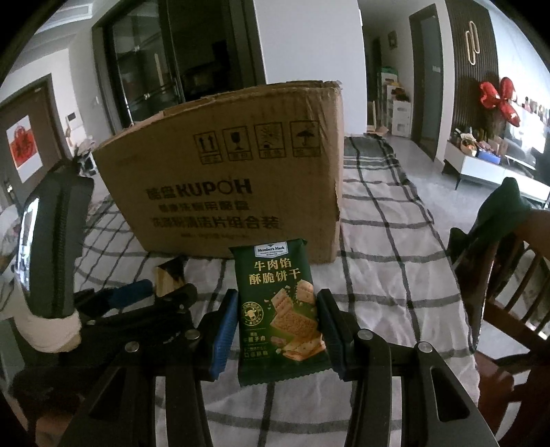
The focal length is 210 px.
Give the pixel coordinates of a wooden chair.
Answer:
(509, 292)

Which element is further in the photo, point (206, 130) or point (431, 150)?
point (431, 150)

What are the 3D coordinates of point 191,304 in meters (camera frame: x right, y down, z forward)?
(-0.072, 0.056, 0.160)

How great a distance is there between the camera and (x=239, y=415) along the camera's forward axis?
104 mm

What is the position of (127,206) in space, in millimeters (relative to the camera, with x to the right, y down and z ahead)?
(-158, -32, 179)

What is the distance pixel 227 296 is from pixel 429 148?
2.995m

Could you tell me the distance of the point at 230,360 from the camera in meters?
0.137

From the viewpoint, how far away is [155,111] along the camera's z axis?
4.374 ft

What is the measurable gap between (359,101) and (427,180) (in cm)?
117.9

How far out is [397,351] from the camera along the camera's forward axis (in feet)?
0.216

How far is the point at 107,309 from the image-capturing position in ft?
0.423

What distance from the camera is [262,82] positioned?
1014mm

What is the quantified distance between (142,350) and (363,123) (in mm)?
1382

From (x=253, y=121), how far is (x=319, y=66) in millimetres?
1213

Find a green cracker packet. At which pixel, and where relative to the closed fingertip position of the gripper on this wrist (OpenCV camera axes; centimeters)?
[280,313], offset (0.0, 0.4, -2.2)

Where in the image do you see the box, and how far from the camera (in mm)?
(234, 189), 147 mm

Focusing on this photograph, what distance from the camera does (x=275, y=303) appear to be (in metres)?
0.110

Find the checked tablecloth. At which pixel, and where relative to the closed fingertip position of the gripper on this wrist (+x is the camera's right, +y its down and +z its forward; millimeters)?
[378,241], offset (103, -32, 75)

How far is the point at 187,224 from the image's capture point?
182 millimetres

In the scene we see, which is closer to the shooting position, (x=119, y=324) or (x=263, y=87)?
(x=119, y=324)

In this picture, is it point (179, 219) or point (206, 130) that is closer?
point (206, 130)
